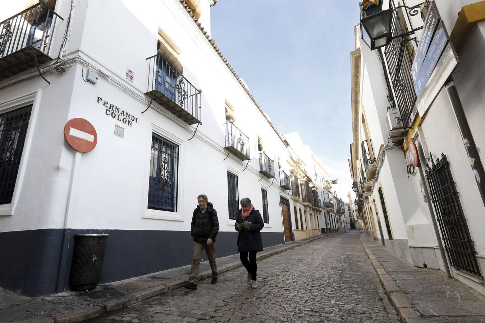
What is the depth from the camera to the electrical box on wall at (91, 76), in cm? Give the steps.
Opposite edges: (91, 68), (91, 83)
True size across the view ≈ 28.1 cm
Size in pixels = 83 − 68 = 15 px
Focal length ≈ 260 px
Distance = focal length × true size / size in pixels = 260 × 28.1 / 15 = 487.1 cm
